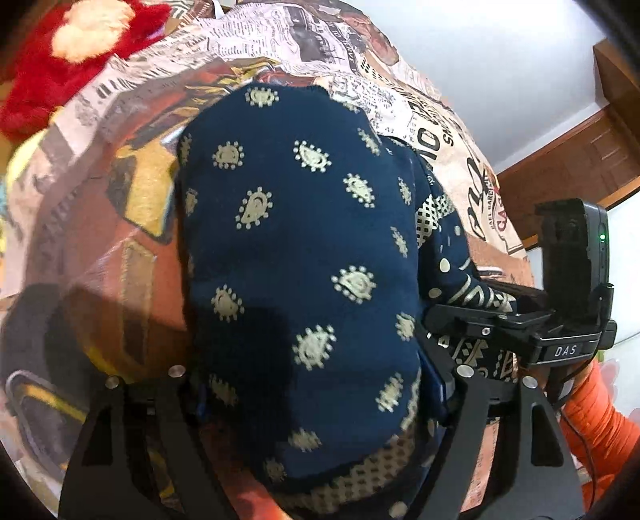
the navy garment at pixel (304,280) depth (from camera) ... 7 cm
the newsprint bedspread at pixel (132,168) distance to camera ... 9 cm
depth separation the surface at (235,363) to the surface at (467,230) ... 24 cm
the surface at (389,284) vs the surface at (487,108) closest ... The surface at (389,284)
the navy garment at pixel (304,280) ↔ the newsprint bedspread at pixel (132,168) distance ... 10 cm
